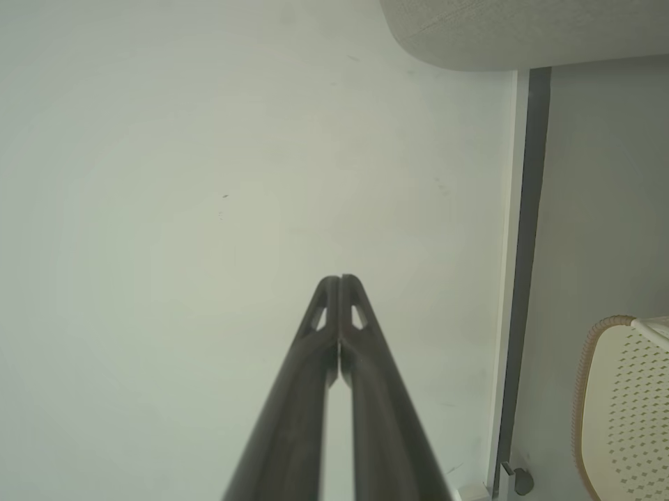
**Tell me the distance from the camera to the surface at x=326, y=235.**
approx. 24.3 in

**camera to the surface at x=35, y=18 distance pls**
approx. 18.5 in

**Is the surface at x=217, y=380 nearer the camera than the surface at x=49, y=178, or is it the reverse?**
the surface at x=49, y=178

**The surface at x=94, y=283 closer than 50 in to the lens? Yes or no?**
yes

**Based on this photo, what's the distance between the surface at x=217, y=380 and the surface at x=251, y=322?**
approx. 6.0 in

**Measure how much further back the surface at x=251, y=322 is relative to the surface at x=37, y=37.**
approx. 7.0 in

